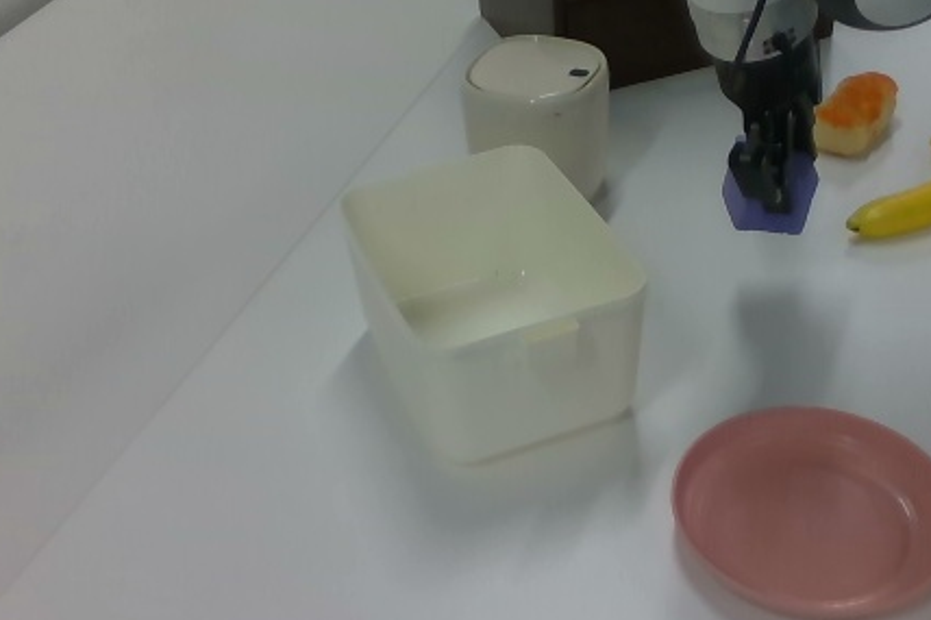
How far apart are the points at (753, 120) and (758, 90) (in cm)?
3.4
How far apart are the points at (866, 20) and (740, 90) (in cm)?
17.5
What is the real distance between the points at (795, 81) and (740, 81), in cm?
4.0
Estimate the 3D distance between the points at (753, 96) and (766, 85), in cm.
1.5
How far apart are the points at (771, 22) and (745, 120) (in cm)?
10.5
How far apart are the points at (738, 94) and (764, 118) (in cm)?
2.8
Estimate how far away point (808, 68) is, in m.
0.99
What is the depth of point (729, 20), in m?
0.93
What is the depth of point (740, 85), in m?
0.99
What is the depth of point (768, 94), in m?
0.99
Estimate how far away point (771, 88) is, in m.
0.98
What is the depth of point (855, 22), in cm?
83.9
